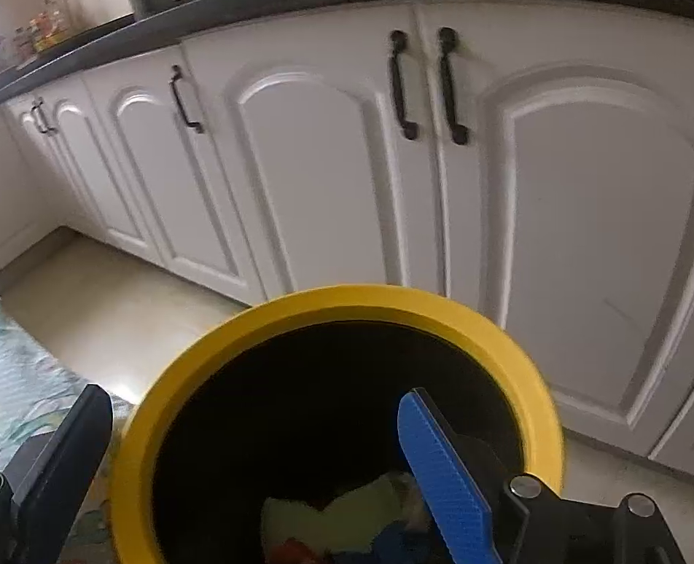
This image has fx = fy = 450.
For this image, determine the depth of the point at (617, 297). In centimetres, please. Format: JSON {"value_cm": 45.9}
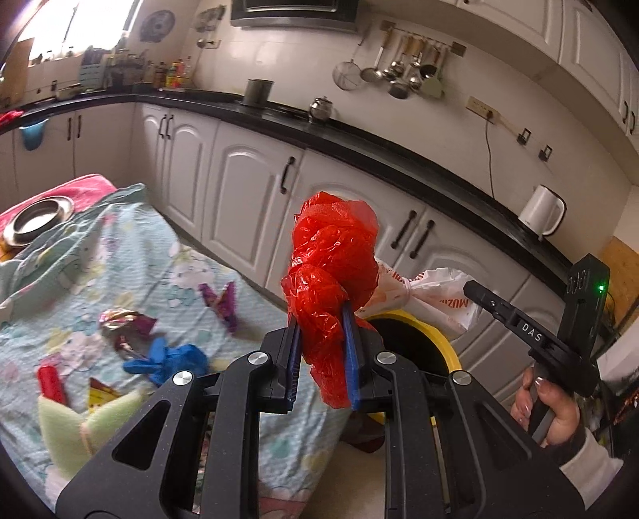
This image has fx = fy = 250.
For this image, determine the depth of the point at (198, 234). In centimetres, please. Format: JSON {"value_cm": 107.9}
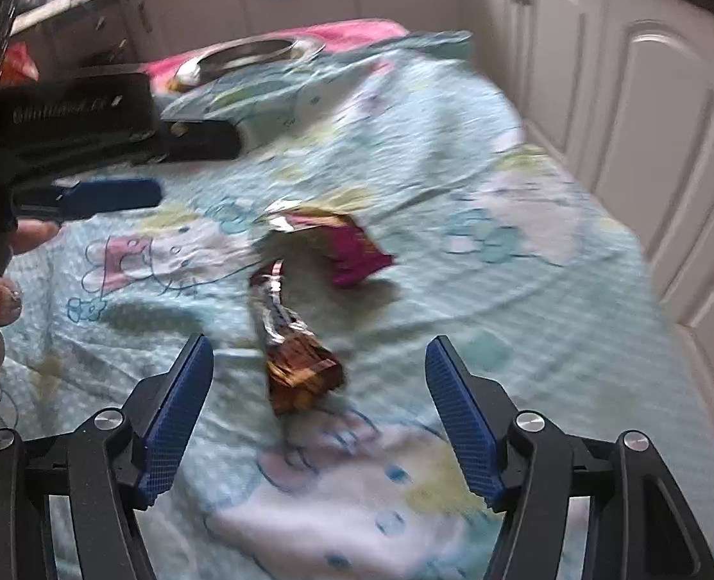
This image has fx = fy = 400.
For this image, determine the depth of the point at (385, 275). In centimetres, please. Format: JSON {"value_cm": 19.3}
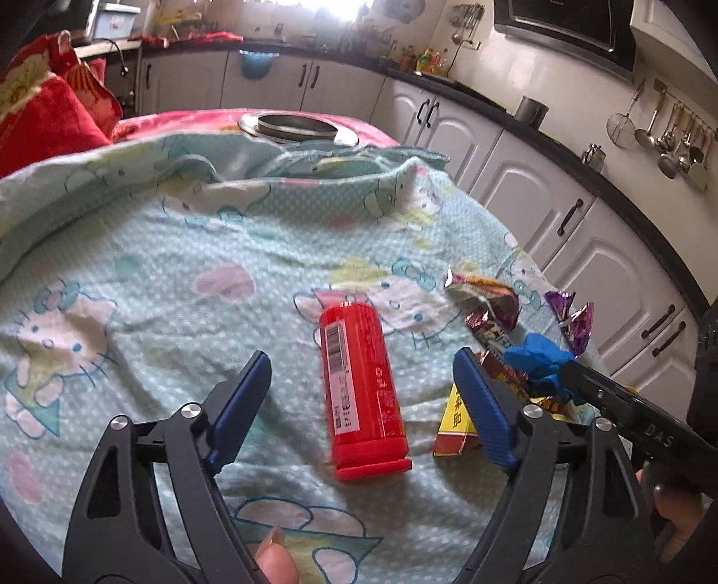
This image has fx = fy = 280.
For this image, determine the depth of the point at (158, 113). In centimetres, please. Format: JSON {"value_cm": 83.9}
